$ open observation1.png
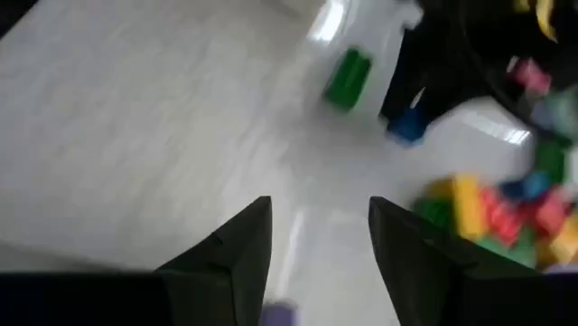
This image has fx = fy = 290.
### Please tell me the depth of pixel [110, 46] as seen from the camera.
23.4 cm.

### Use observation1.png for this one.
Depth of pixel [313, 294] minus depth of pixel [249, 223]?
15.9 cm.

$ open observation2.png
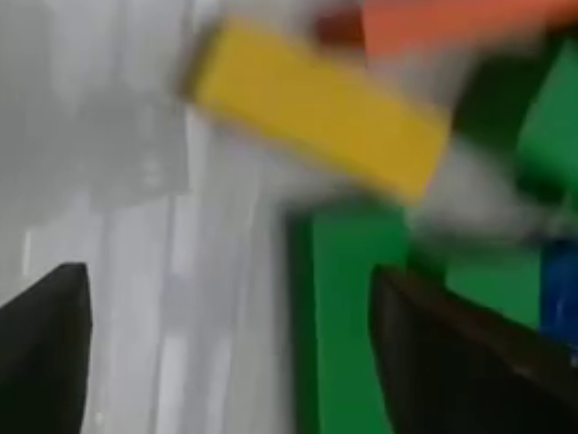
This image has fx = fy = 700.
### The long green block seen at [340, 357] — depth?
20.7 cm.

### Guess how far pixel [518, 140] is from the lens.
19.6 cm.

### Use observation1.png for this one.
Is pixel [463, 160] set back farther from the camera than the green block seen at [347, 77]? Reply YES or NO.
YES.

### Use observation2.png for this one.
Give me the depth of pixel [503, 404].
7.8 cm.

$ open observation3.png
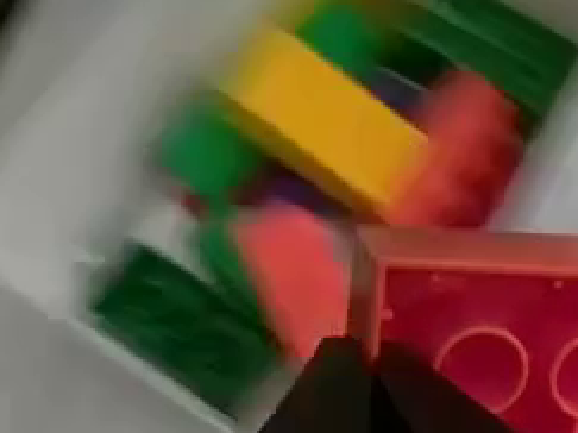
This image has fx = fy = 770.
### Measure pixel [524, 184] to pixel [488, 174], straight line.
1.9 cm.

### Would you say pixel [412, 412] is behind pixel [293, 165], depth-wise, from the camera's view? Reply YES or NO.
NO.

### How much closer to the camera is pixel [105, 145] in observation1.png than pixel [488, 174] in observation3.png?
5.9 cm.

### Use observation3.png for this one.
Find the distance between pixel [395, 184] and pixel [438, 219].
2.0 cm.

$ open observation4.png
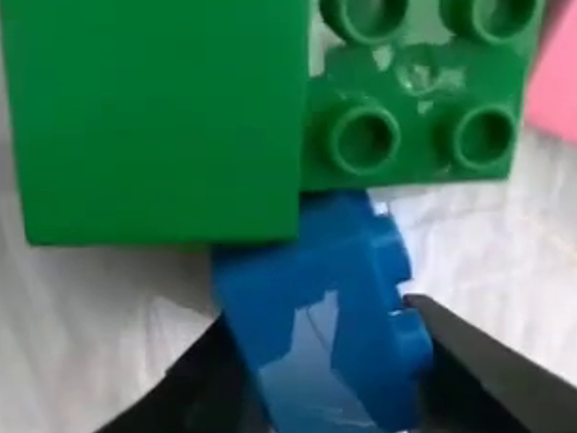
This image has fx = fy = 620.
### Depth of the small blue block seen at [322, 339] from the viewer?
7.8 cm.

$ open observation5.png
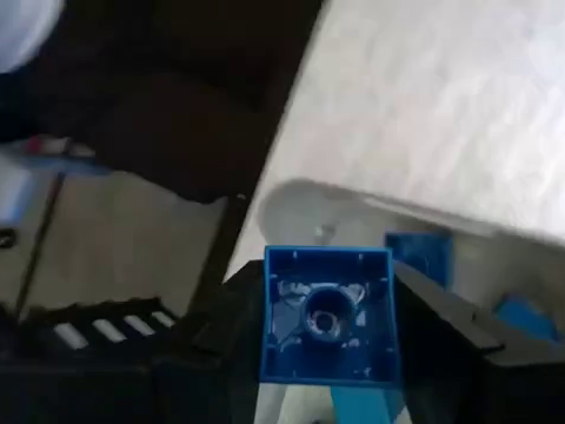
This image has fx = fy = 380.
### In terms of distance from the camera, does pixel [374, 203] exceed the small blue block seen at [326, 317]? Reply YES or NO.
YES.

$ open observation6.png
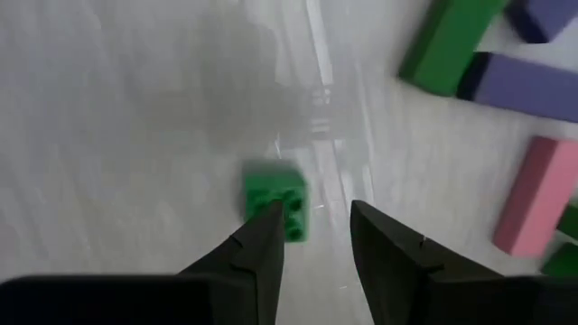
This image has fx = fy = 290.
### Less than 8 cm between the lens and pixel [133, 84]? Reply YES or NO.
NO.

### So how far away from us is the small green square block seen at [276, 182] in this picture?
14.4 cm.

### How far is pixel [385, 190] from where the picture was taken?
17.3 cm.

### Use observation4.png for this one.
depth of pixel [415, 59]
7.3 cm.

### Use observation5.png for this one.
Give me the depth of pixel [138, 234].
151.6 cm.

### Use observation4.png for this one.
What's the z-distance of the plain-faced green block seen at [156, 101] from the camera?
6.3 cm.

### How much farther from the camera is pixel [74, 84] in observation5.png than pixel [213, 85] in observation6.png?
51.0 cm.

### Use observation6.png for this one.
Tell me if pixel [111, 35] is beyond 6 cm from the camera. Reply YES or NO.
YES.

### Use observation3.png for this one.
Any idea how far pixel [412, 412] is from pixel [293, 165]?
19.7 cm.

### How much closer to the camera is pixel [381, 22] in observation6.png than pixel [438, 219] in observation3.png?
12.2 cm.

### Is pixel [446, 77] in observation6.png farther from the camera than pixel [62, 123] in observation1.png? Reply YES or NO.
NO.

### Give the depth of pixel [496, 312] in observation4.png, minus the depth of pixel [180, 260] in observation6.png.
-4.8 cm.

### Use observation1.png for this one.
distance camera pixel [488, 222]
31.0 cm.

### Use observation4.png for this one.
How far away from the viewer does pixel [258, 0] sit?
6.1 cm.

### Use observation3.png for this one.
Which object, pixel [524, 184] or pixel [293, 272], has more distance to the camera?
Pixel [524, 184].

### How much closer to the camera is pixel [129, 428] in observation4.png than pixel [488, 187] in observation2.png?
17.3 cm.

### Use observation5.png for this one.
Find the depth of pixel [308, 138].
26.4 cm.

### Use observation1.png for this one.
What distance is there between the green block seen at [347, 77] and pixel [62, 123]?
24.2 cm.

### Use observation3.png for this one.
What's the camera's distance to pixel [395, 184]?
25.7 cm.

